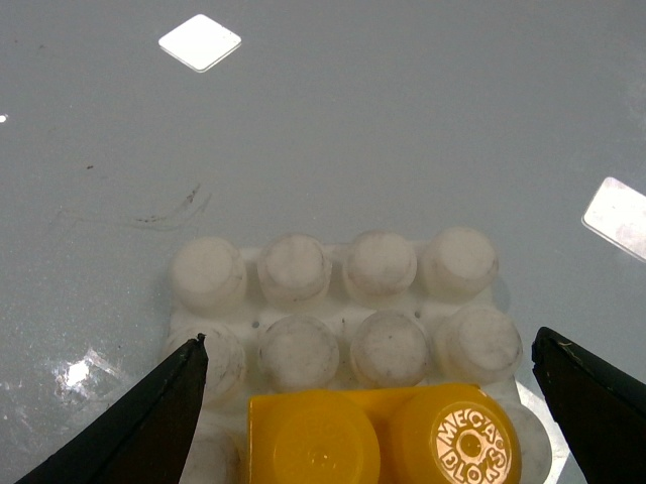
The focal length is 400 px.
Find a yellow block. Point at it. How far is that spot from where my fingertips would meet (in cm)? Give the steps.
Where the fingertips would meet: pixel (358, 332), depth ≈ 10.2 cm
Yellow block: pixel (442, 433), depth ≈ 8.6 cm
Forward = object depth - fingertip depth = 8.6 - 10.2 = -1.6 cm
Right of the fingertips ≈ 1.7 cm
Down from the fingertips ≈ 1.9 cm
Total distance = √(forward² + right² + down²) = √((-1.6)² + 1.7² + 1.9²) = 3.0 cm
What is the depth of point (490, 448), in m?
0.084
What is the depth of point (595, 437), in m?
0.080
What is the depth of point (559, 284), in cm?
18.0
